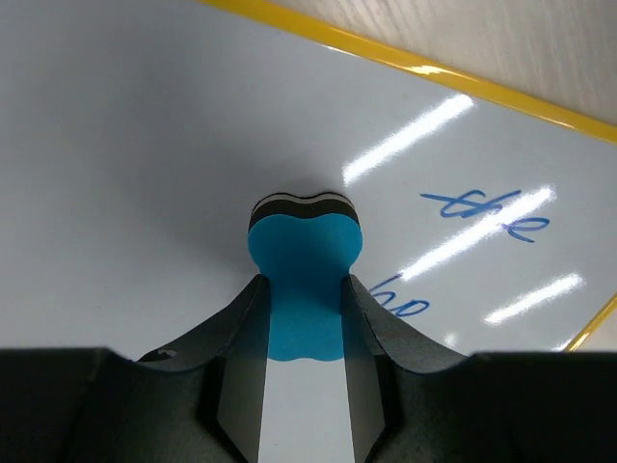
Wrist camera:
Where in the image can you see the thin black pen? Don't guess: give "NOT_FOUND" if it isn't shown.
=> NOT_FOUND
